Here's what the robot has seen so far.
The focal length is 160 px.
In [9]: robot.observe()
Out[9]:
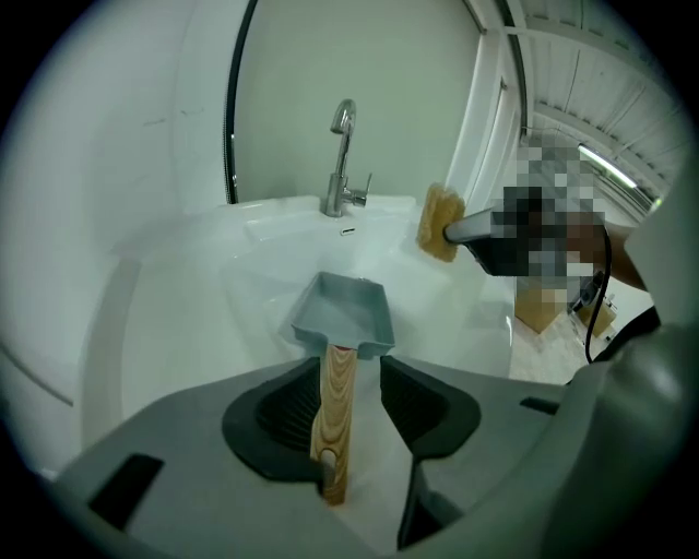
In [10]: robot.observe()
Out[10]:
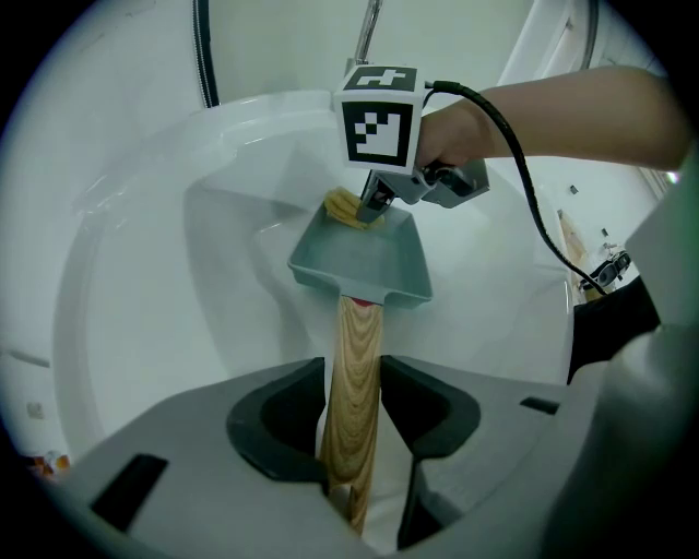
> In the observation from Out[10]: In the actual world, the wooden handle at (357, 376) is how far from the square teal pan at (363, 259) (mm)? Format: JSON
{"estimate_mm": 175}
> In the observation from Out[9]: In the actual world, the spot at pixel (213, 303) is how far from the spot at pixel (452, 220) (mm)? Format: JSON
{"estimate_mm": 335}
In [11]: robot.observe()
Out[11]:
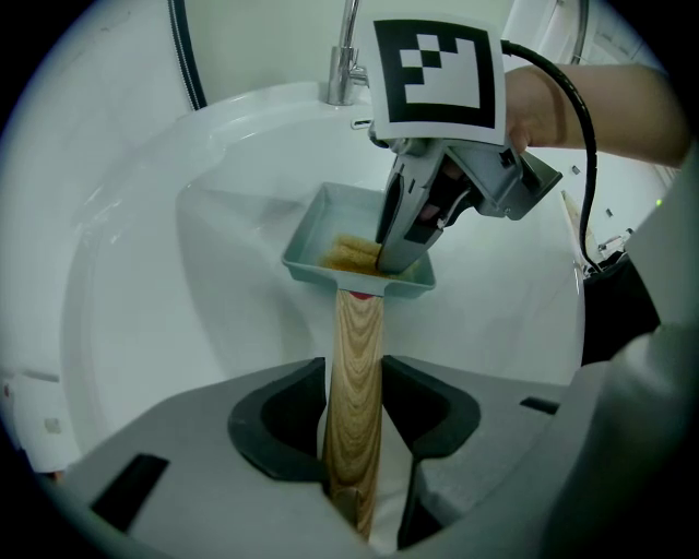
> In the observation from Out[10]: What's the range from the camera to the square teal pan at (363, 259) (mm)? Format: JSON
{"estimate_mm": 240}
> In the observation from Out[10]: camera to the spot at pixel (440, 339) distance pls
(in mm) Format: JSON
{"estimate_mm": 200}
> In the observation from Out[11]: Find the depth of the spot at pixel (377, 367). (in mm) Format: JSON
{"estimate_mm": 96}
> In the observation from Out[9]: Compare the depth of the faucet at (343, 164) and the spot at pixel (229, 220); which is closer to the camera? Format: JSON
{"estimate": "spot at pixel (229, 220)"}
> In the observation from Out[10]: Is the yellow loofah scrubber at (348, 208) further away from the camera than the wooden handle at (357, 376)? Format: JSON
{"estimate": true}
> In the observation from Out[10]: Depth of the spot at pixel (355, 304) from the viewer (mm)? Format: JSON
{"estimate_mm": 141}
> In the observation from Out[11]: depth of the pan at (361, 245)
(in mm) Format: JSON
{"estimate_mm": 165}
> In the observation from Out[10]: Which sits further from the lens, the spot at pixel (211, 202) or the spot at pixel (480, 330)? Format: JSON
{"estimate": "spot at pixel (480, 330)"}
